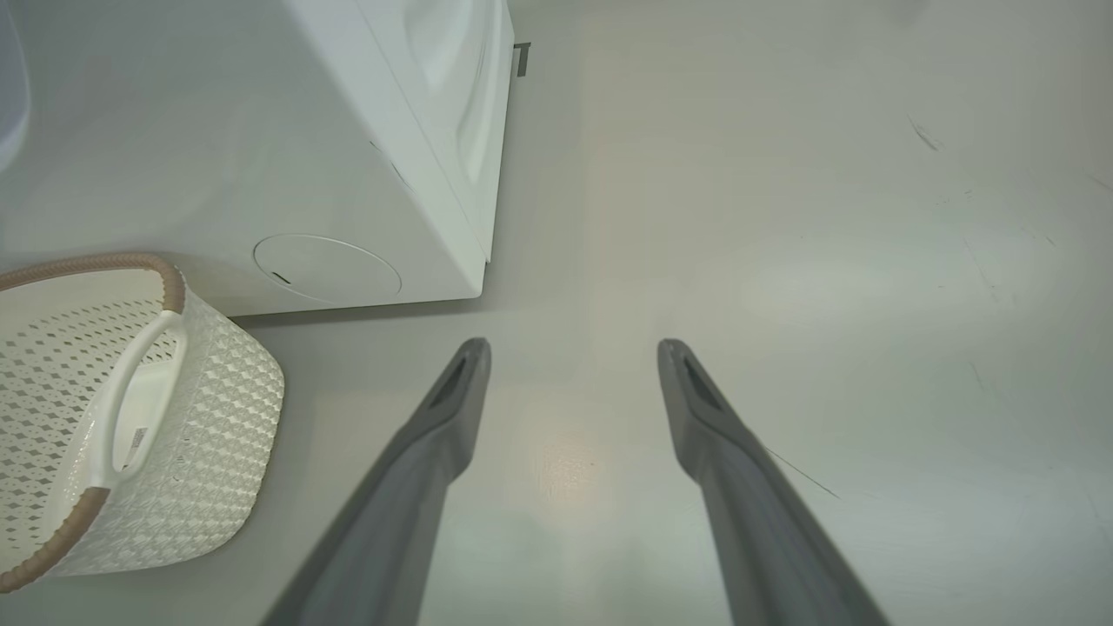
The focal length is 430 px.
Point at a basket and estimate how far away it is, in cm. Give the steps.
Position in the image: (217, 409)
Endpoints: (142, 255), (142, 568)
Apparent size = 568 - 255 = 313 px
Physical size ≈ 23.2 cm
Distance = focal length * physical size / apparent size = 430 * 23.2 / 313 = 31.9 cm
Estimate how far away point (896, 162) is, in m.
0.446
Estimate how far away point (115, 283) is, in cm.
34.3
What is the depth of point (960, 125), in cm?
45.7
